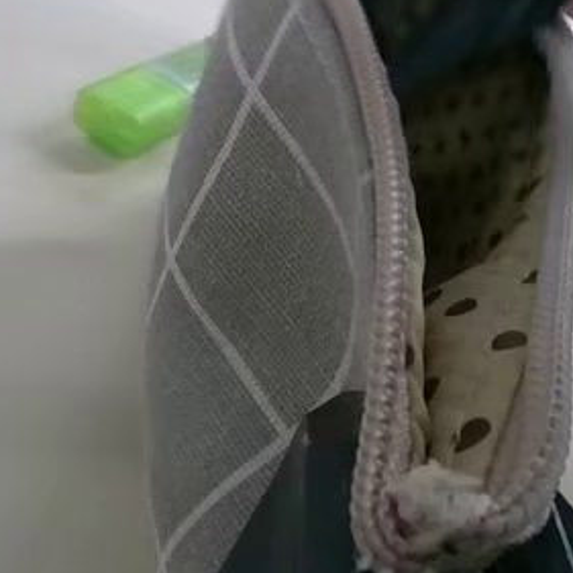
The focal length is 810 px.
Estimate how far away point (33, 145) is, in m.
0.29
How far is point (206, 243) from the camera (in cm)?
13.5
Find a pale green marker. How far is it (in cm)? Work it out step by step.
Position in the image: (143, 94)
Endpoints: (136, 66), (164, 140)
Span in the image = √((164 - 136)² + (140 - 66)²) = 79 px
Real span ≈ 3.1 cm
Depth = focal length · real span / span in the image = 810 · 3.1 / 79 = 31.8 cm
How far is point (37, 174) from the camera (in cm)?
27.8
